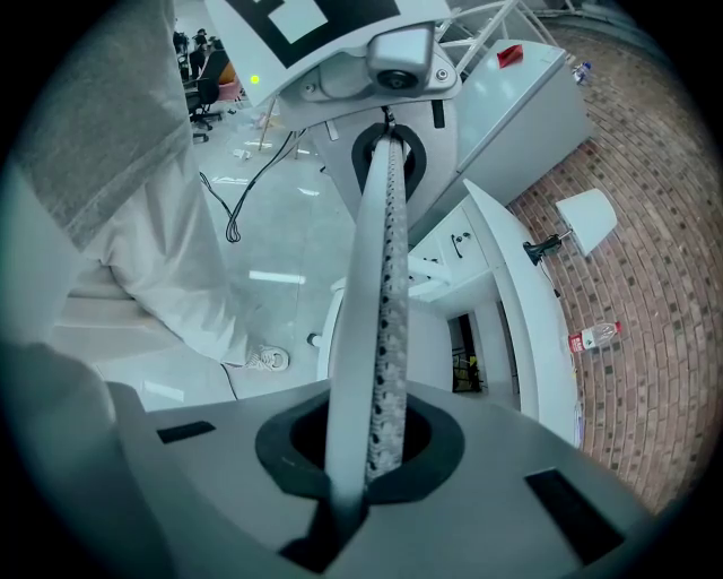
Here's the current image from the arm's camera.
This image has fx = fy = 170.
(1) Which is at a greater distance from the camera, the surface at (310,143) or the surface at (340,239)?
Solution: The surface at (310,143)
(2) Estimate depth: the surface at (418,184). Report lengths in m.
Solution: 0.102m
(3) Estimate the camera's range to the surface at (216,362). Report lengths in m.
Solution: 0.613m
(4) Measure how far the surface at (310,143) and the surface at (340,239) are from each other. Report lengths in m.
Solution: 1.385m
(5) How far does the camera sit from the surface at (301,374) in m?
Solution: 0.746m
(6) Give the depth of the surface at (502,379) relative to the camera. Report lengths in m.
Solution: 0.696m
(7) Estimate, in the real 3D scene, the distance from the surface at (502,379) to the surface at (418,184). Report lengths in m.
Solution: 1.065m
